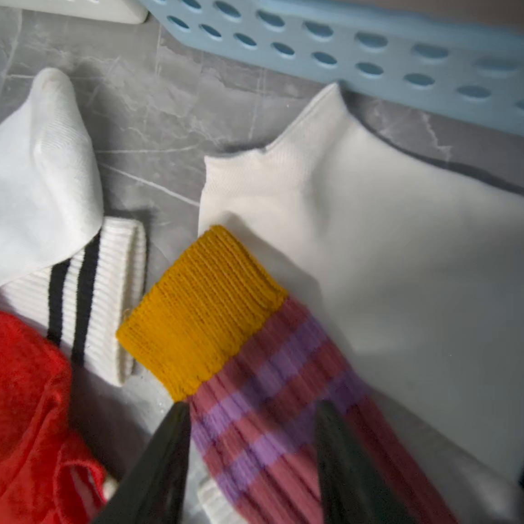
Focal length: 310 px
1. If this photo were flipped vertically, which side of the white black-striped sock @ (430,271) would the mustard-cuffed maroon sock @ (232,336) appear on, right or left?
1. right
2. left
2
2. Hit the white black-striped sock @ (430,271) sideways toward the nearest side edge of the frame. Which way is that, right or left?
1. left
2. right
2
